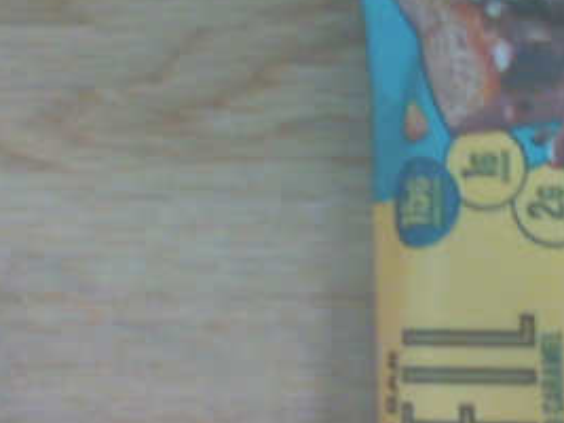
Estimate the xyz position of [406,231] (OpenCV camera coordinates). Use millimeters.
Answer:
(18, 3, 189)

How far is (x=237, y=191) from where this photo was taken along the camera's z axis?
205 mm

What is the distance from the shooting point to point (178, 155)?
205mm

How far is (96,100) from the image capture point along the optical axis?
8.12 inches

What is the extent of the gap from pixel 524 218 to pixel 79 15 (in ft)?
0.257

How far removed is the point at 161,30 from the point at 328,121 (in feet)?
0.101

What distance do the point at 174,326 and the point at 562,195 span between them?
6.4 centimetres

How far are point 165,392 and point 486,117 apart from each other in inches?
2.60

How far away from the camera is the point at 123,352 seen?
204 mm

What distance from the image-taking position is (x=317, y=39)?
206 millimetres

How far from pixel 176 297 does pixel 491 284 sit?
5.1cm

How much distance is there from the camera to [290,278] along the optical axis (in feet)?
0.669

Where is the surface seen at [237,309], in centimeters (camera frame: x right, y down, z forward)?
(-0.7, 1.5, 20.4)

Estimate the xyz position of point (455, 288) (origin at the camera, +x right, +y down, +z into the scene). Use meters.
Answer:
(0.025, 0.011, 0.185)

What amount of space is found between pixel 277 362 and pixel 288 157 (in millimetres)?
32

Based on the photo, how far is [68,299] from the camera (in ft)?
0.671

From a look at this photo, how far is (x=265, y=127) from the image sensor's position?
0.205 m

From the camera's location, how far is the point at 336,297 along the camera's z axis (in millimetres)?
204
